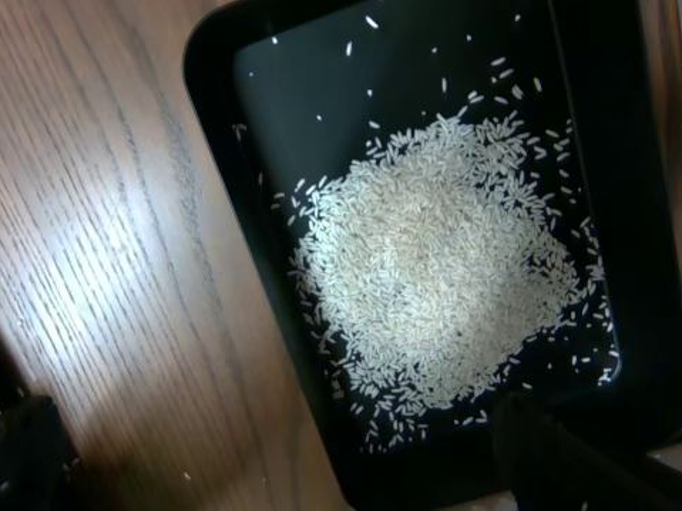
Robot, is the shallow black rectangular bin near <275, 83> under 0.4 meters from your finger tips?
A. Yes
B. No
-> A
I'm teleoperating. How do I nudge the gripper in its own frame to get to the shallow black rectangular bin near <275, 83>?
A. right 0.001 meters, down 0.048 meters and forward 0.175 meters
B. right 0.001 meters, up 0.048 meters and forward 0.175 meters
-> B
